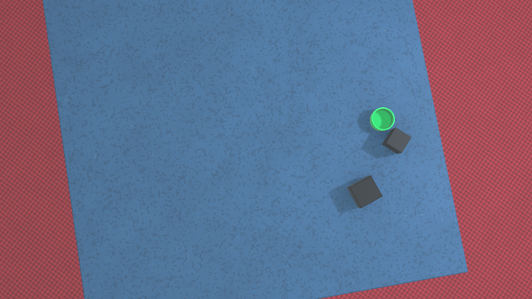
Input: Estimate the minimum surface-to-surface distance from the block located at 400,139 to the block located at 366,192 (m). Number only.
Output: 0.060
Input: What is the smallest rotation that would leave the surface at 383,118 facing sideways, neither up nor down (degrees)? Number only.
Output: 90
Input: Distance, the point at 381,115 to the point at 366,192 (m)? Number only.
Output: 0.141
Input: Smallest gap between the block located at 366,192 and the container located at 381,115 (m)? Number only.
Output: 0.081
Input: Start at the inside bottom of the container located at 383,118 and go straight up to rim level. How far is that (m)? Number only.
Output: 0.015
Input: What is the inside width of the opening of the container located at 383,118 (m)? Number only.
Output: 0.036
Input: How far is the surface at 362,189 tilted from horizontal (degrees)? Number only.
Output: 0
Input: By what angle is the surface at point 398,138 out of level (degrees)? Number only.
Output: 0
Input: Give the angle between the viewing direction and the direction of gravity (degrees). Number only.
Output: 5
